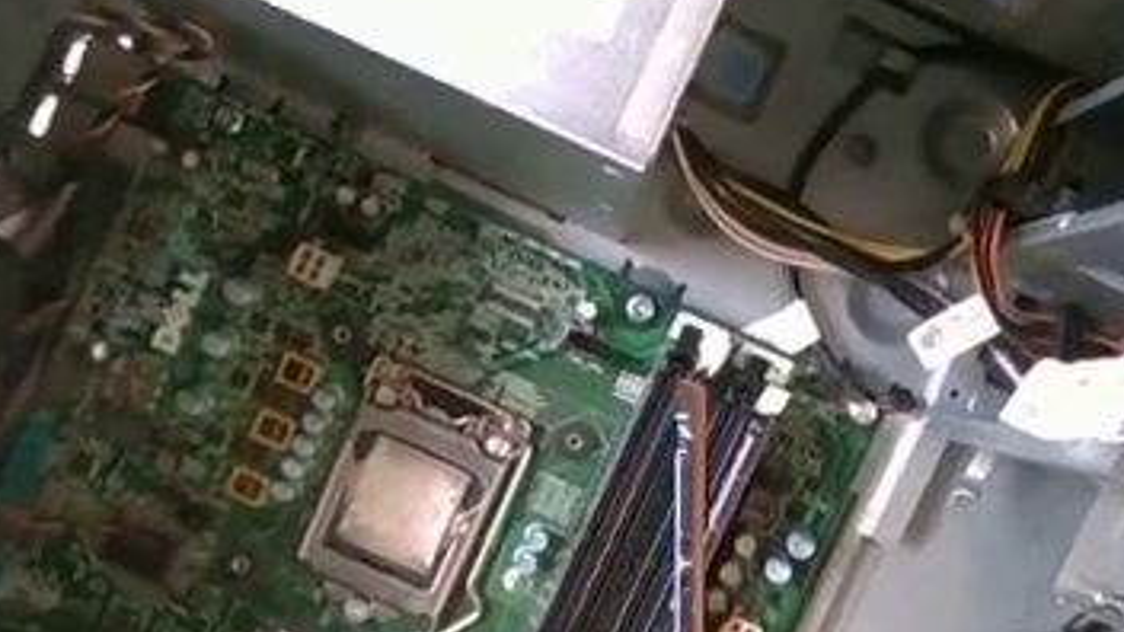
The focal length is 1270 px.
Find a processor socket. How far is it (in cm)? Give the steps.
Position in the image: (429, 470)
Opposite edges: (380, 602), (462, 394)
Apparent size = sqrt((462 - 380)^2 + (602 - 394)^2) = 224 px
Physical size: about 6.6 cm
Distance from the camera = focal length * physical size / apparent size = 1270 * 6.6 / 224 = 37.4 cm
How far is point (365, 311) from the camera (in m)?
0.371
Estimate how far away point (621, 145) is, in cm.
22.7
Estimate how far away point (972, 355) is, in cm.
37.7
